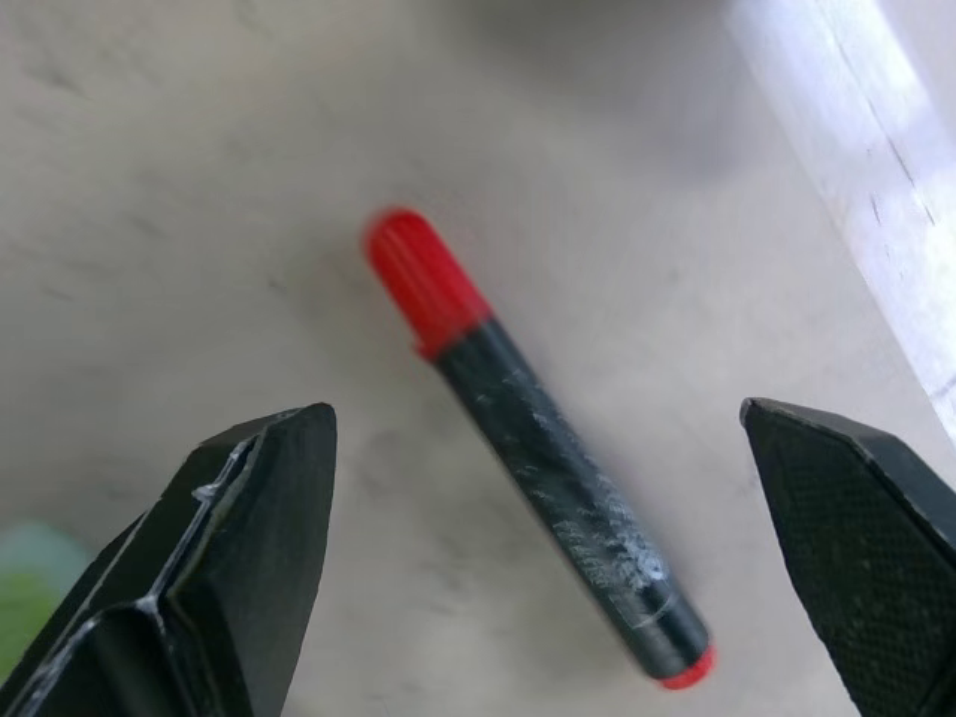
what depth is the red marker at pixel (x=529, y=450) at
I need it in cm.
around 11.9cm

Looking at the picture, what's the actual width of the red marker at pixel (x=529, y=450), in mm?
around 16mm

